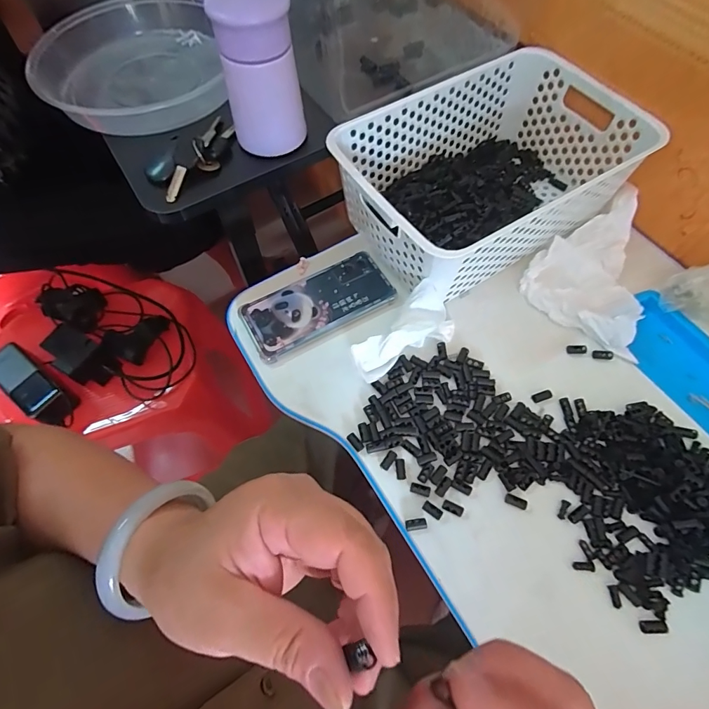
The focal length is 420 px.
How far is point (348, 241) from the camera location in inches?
20.36

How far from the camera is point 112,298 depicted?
27.93 inches

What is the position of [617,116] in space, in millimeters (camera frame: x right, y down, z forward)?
(301, -272, 475)

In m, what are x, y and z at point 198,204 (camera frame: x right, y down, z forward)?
(-0.156, -0.149, 0.414)

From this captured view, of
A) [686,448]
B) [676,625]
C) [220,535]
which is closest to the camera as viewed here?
[220,535]

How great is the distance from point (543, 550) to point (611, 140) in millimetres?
462

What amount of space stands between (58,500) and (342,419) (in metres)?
0.23

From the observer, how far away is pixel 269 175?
0.44 meters

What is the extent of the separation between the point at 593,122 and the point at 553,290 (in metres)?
0.23

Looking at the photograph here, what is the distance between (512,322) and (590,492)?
18.5 centimetres

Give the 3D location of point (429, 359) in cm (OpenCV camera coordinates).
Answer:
(7.8, 0.6, 43.5)

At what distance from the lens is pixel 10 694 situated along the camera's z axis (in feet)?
0.58

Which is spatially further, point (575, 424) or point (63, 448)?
point (575, 424)

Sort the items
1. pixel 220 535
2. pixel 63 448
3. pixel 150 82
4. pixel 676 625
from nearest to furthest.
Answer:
pixel 220 535
pixel 63 448
pixel 676 625
pixel 150 82

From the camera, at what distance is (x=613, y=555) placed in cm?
35.4

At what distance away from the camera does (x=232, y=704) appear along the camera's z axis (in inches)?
9.50

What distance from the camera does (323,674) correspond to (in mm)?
140

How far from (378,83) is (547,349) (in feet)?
1.24

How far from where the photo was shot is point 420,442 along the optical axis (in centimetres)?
39.5

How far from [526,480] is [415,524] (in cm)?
11.1

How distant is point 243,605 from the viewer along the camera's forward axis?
15.5 centimetres

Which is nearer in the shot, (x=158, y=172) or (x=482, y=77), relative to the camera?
(x=158, y=172)

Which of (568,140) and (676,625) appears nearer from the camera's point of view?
(676,625)
